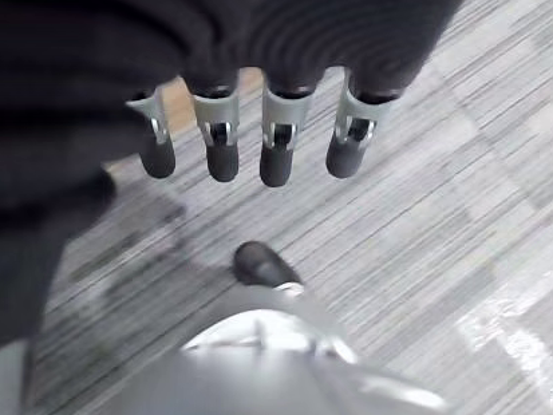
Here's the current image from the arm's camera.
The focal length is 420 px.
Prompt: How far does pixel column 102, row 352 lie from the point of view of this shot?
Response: About 19.6 inches from the camera.

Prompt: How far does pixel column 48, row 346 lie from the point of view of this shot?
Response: About 19.2 inches from the camera.

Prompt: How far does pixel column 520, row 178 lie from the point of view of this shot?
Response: About 27.3 inches from the camera.

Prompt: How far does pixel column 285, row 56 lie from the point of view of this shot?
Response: About 3.9 inches from the camera.

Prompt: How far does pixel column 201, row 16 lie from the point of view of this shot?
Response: About 2.8 inches from the camera.

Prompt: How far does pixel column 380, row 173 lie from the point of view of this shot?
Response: About 25.7 inches from the camera.

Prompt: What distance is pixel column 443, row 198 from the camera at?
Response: It's about 26.2 inches away.

